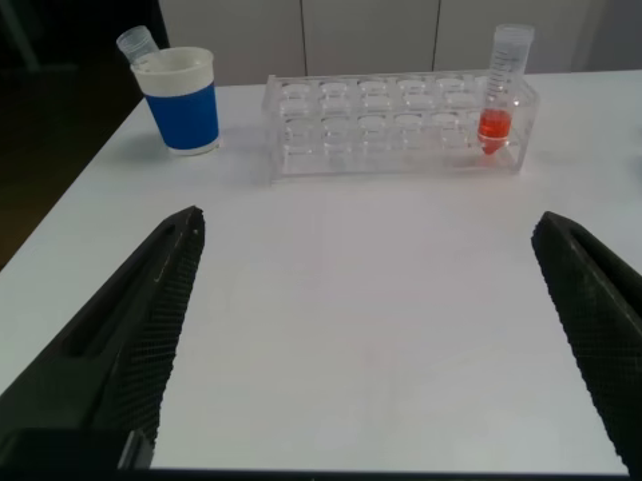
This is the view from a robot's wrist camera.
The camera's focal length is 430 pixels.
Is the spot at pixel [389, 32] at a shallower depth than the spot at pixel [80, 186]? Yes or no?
No.
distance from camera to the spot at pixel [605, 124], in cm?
About 46.9cm.
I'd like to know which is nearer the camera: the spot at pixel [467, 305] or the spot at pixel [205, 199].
The spot at pixel [467, 305].
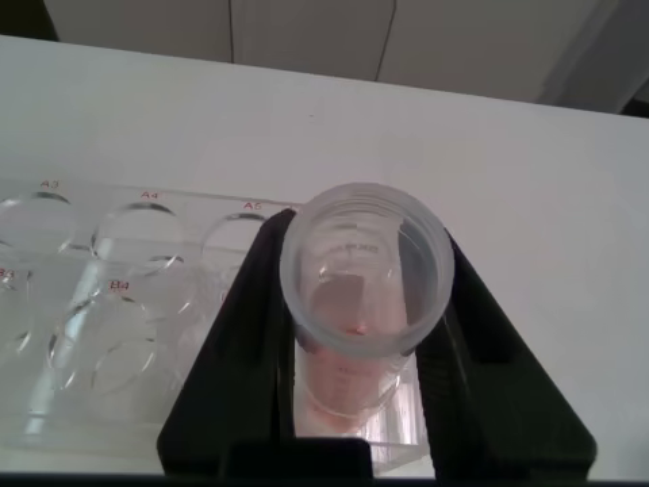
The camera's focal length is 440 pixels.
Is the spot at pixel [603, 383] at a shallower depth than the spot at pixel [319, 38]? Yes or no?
Yes.
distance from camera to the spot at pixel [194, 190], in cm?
About 24.3cm.
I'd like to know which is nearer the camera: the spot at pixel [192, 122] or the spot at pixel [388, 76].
The spot at pixel [192, 122].
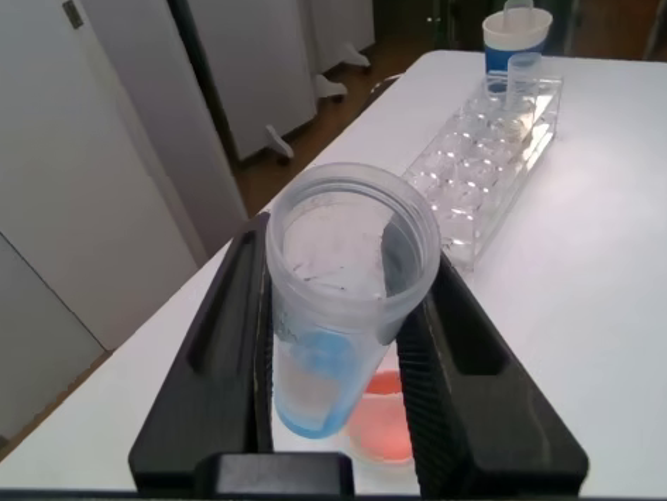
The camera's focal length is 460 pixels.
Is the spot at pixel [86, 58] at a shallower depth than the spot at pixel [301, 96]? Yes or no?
Yes.
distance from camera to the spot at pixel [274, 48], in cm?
About 168.5cm.
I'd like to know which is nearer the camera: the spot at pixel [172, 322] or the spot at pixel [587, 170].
The spot at pixel [172, 322].
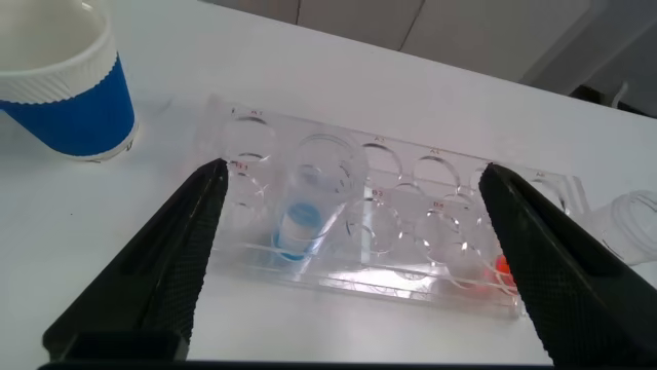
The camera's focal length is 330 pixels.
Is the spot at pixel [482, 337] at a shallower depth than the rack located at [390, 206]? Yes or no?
No.
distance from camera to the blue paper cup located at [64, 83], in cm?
About 16.3cm.
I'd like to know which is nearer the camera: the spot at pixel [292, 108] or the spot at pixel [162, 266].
The spot at pixel [162, 266].
